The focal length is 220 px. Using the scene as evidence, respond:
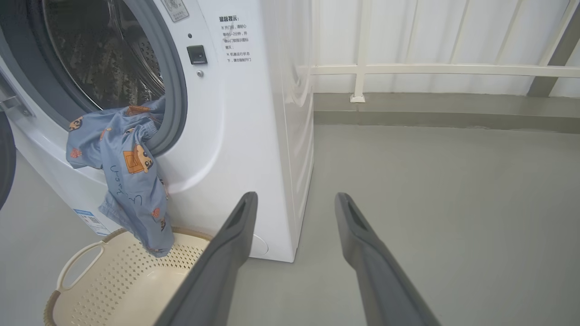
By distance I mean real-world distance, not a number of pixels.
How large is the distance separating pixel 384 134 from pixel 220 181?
78.6 cm

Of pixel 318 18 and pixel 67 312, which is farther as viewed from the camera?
pixel 318 18

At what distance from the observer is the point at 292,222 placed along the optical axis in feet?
1.49

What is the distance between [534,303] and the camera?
389 mm

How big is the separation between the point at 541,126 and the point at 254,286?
3.972ft

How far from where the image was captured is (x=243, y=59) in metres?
0.25

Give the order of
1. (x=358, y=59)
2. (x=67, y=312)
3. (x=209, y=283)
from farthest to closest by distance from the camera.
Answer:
(x=358, y=59) > (x=67, y=312) > (x=209, y=283)

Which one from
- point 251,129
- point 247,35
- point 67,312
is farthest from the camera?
point 67,312

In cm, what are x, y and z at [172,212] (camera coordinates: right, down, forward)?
(-24.6, 6.4, 46.8)

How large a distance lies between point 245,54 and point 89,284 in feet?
1.75

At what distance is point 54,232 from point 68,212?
0.304 feet

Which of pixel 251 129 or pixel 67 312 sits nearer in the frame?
pixel 251 129

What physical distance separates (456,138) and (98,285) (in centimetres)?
119.2

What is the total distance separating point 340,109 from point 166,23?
2.842 ft

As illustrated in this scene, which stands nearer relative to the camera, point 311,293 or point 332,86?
point 311,293

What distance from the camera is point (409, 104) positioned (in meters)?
1.00

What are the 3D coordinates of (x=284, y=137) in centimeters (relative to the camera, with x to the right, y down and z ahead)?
(-0.8, -6.8, 34.2)

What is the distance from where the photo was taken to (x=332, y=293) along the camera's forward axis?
45.9 cm

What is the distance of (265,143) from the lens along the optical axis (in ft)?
1.02

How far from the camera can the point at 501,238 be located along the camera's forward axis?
0.51m

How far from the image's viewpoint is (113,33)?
0.59m

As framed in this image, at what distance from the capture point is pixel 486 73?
0.91m

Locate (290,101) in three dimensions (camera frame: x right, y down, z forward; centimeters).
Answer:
(0.0, -12.9, 35.7)
